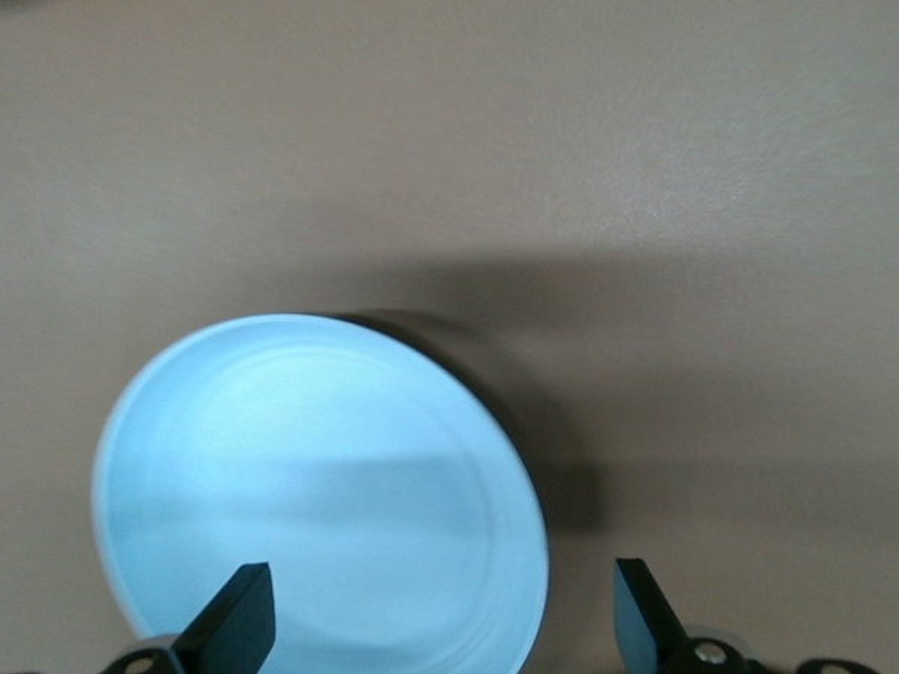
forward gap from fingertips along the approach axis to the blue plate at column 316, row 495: 10.0 centimeters
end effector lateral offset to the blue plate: 6.4 centimeters to the left
